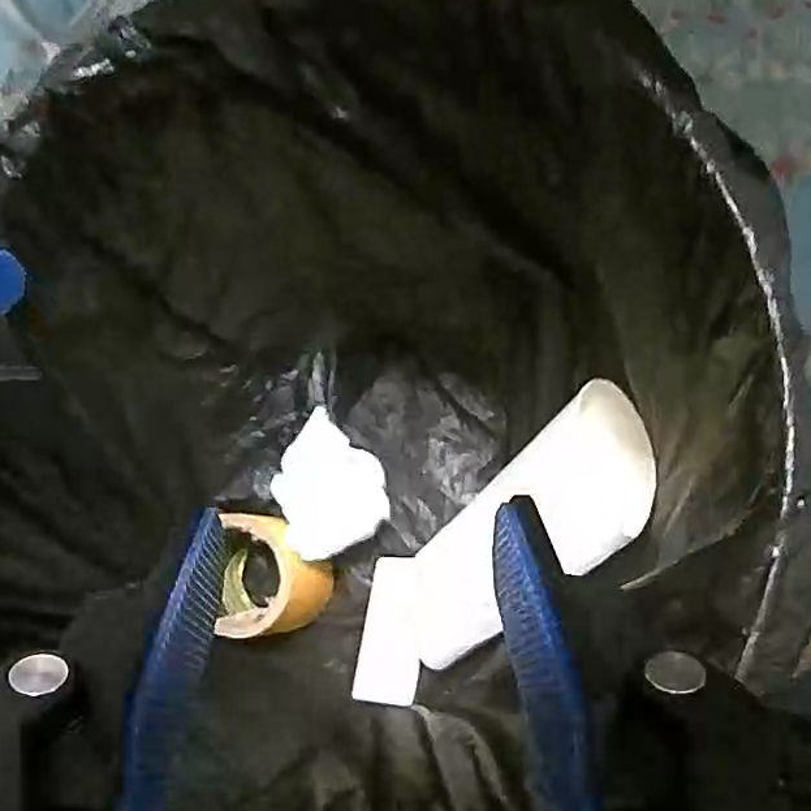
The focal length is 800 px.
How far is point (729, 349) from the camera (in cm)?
14.7
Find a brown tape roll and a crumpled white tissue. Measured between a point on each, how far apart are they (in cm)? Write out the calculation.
Brown tape roll: pixel (271, 591), depth ≈ 28.5 cm
Crumpled white tissue: pixel (331, 482), depth ≈ 29.4 cm
Gap in the image plane ≈ 4.6 cm
Depth gap = 29.4 − 28.5 = 0.9 cm
Distance = √(gap in the image plane² + depth gap²) = √(4.6² + 0.9²) = 4.7 cm
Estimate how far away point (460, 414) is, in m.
0.301
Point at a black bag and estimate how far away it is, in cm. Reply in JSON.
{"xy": [412, 108], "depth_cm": 19.8}
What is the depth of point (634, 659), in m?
0.081
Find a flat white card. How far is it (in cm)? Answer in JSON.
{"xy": [391, 645], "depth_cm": 27.2}
